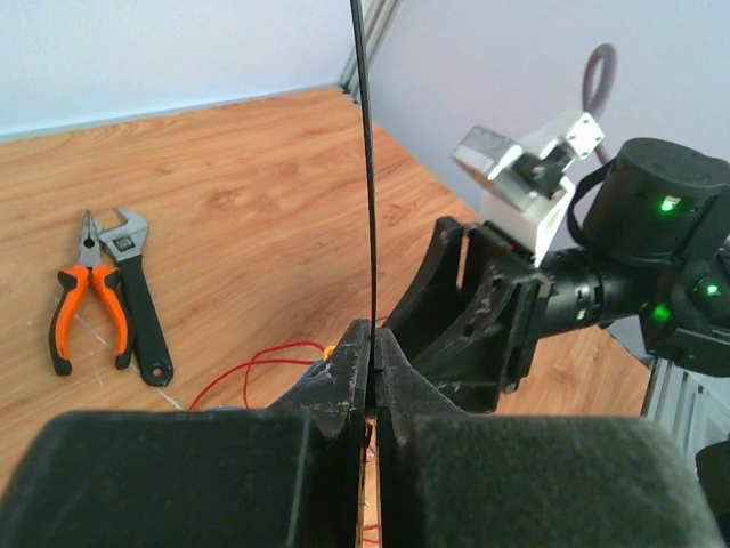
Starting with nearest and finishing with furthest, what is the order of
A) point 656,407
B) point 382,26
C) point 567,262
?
point 567,262, point 656,407, point 382,26

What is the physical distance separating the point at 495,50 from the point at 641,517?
0.776 meters

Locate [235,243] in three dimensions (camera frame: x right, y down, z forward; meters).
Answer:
(-0.150, -0.038, 0.488)

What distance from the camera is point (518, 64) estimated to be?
2.224 feet

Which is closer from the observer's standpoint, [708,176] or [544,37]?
[708,176]

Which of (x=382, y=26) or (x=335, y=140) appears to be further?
(x=382, y=26)

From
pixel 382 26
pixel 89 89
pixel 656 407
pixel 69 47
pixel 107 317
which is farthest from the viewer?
pixel 382 26

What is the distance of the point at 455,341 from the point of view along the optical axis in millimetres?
256

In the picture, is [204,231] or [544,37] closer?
[204,231]

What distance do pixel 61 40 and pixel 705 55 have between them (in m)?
0.735

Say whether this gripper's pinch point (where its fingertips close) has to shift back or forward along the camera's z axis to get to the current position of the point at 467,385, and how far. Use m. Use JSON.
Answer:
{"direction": "forward", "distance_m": 0.124}

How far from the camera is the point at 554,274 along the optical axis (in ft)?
0.902

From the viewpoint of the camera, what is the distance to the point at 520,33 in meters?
0.660

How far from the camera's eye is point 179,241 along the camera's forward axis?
0.459m

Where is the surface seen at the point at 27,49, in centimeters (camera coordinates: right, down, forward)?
(-33.1, -22.0, 42.4)

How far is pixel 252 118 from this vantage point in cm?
64.0

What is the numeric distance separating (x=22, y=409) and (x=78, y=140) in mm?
304

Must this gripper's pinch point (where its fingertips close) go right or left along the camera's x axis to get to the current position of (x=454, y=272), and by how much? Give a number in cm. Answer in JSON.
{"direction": "right", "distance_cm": 5.4}

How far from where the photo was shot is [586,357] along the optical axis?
0.628 meters

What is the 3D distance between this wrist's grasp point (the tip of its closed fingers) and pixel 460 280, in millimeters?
158

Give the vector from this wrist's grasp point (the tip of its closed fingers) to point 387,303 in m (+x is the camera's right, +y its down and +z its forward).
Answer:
(0.019, 0.011, 0.382)

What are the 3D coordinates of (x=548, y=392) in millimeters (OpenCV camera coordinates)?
(219, 142, 552)

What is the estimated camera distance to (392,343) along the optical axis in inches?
4.87

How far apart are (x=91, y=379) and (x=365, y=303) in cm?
27.7

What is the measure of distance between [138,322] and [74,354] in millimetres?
52

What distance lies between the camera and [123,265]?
40.5 centimetres

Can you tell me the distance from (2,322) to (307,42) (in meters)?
0.574
